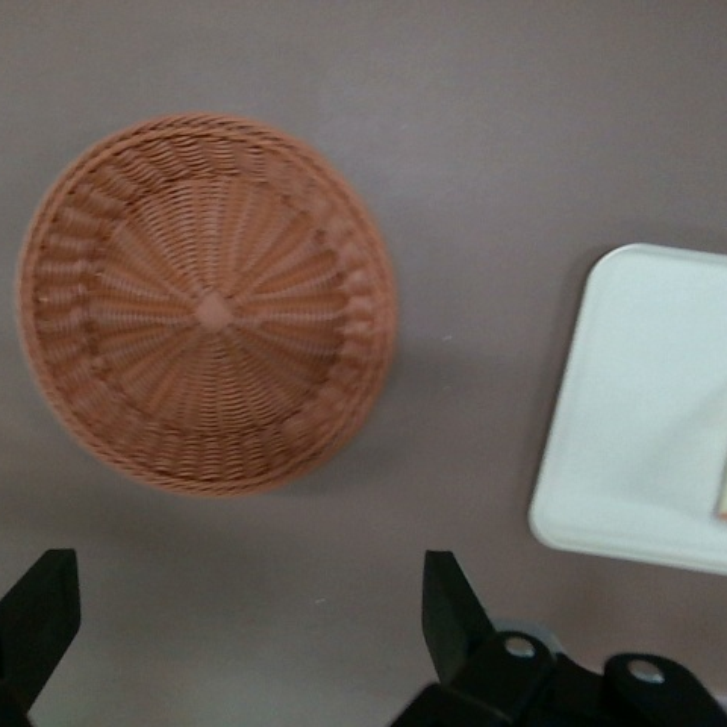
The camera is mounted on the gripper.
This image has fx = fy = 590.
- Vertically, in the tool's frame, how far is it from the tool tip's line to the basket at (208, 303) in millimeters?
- 54 millimetres up.
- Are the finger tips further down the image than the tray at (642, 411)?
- Yes.
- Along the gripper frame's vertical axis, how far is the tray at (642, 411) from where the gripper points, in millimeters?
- The up/down offset of the tray at (642, 411) from the tool axis, in the end effector's frame, is 36 millimetres down.
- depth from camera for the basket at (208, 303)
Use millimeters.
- The camera is 486 millimetres from the basket at (208, 303).
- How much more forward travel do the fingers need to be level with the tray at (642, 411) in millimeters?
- 327 millimetres in the pointing direction.
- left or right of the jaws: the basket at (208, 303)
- Left.
